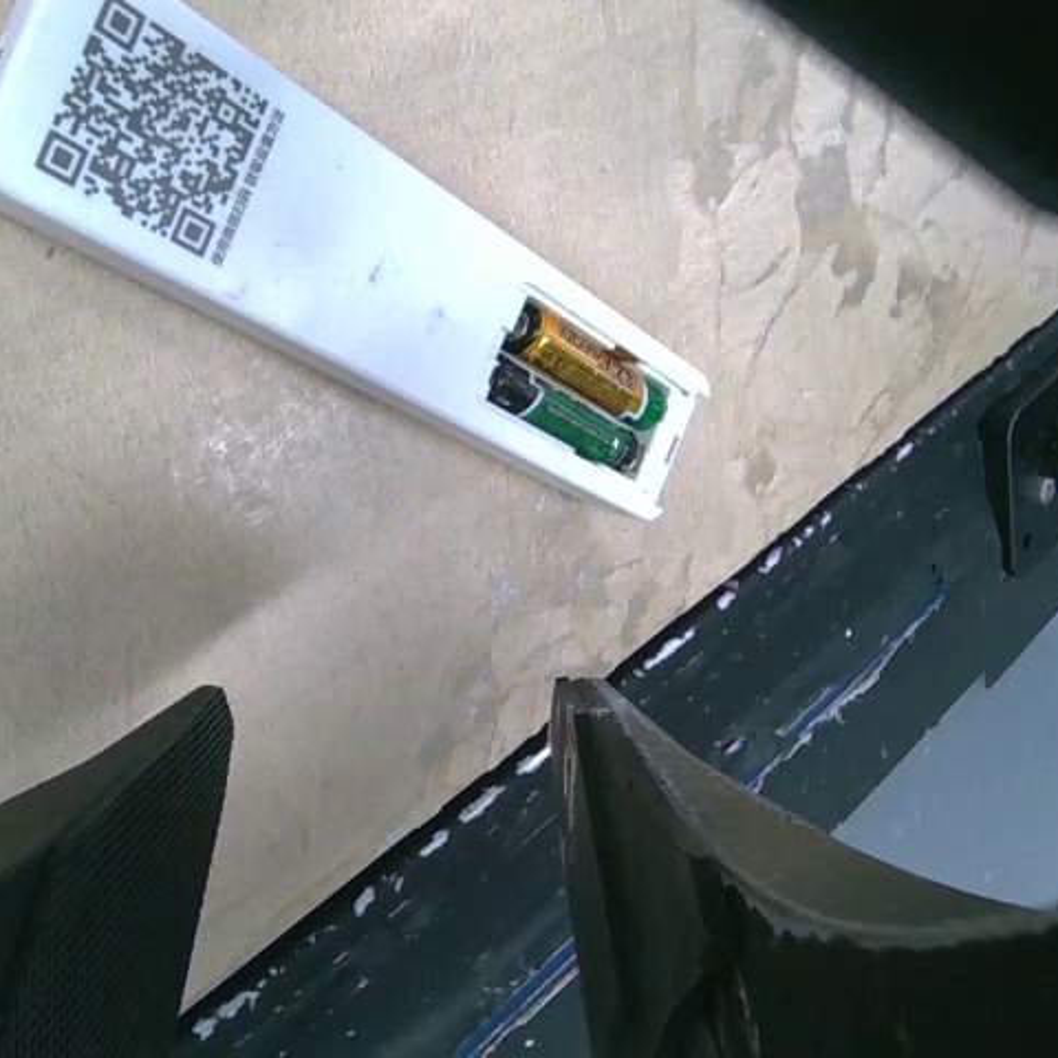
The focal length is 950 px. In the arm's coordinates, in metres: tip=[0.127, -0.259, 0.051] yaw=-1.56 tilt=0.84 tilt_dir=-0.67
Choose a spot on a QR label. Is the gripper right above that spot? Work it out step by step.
QR label: pixel (162, 126)
Going straight down, the gripper lands at: (278, 621)
Offset right in the image: about -0.027 m
Offset up in the image: about 0.083 m
Image right, in the arm's axes = (cos(yaw), sin(yaw)) = (cos(-1.56), sin(-1.56)) = (0.011, -1.000)
Image up, in the arm's axes = (-sin(yaw), cos(yaw)) = (1.000, 0.011)
Move = offset right * image right + offset up * image up = -0.027 * (0.011, -1.000) + 0.083 * (1.000, 0.011) = (0.083, 0.028) m
Goal = tip + move = (0.127, -0.259) + (0.083, 0.028) = (0.210, -0.231) m
Length of the move = sqrt(0.083^2 + 0.028^2) = 0.088 m
Lined up (within 0.02 m)? 0.088 >= 0.02, so no
